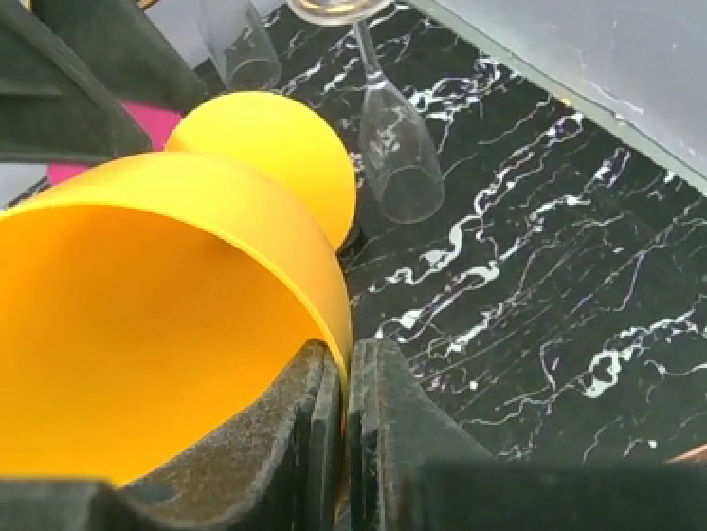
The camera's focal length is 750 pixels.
1. From the camera's point of view, is the spot at pixel <347, 50> or the spot at pixel <489, 137> farther away?
spot at pixel <347, 50>
2. From the camera's point of view, which is nearer: the bowl wall at <103, 321> or the spot at pixel <311, 266>?
spot at pixel <311, 266>
3. What's the difference between how far the spot at pixel <340, 211> is and how far the spot at pixel <25, 228> is from the camera (inches)?
4.9
